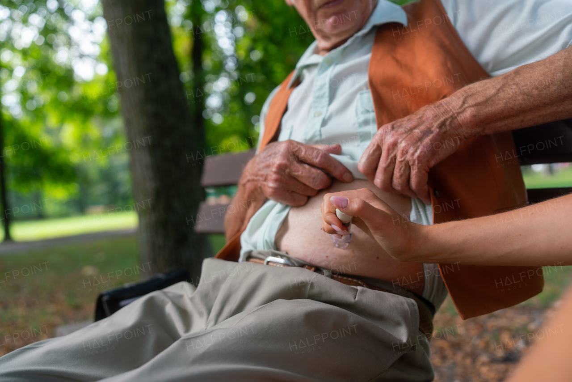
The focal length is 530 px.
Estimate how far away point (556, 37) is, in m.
0.999
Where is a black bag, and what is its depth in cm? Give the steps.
Pixel: (134, 292)
Opposite edges: (95, 308), (186, 270)
Span in the image = sqrt((186 - 95)^2 + (308 - 270)^2) = 99 px
True span: about 23.9 cm
Depth = focal length * true span / span in the image = 530 * 23.9 / 99 = 127.9 cm
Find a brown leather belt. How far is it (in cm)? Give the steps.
Pixel: (359, 283)
Opposite edges: (251, 257), (432, 317)
Span in the image = sqrt((432 - 251)^2 + (317 - 257)^2) = 191 px
True span: about 36.1 cm
Depth = focal length * true span / span in the image = 530 * 36.1 / 191 = 100.2 cm
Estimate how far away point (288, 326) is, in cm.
83.7
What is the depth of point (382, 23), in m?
1.181
